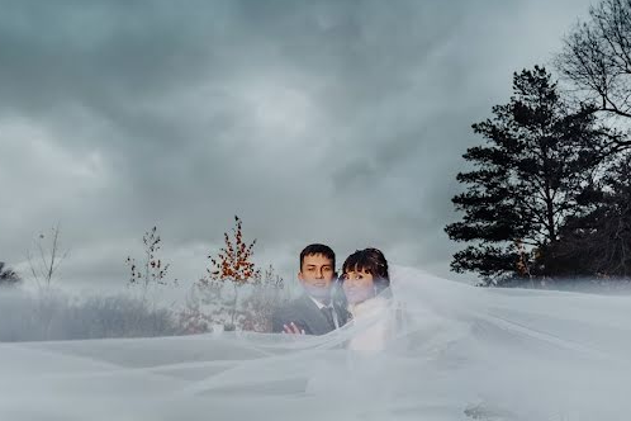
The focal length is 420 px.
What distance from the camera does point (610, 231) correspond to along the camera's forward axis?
9.72 m

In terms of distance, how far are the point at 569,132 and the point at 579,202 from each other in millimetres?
2395

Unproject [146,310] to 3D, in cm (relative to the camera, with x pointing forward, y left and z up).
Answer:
(741, 279, -177)

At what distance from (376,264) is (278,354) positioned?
126 cm

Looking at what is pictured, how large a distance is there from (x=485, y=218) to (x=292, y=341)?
18.8 m

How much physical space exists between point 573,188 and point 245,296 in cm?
1018

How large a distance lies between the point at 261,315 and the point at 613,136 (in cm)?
1097

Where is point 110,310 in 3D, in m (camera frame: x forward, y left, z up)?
(6.71, 3.04, -1.59)

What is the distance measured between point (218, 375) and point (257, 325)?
9.36 meters

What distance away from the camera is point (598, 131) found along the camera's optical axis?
11388mm

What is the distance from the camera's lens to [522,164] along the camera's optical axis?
18.8m

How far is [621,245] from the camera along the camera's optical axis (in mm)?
9452

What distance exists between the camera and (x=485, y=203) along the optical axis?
791 inches

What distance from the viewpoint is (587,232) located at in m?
11.3

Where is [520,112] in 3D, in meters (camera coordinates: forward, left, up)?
(19.74, -9.72, 4.43)

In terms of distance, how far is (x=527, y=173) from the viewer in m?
18.7

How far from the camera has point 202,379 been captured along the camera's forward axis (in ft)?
8.27

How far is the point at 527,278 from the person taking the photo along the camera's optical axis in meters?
18.0
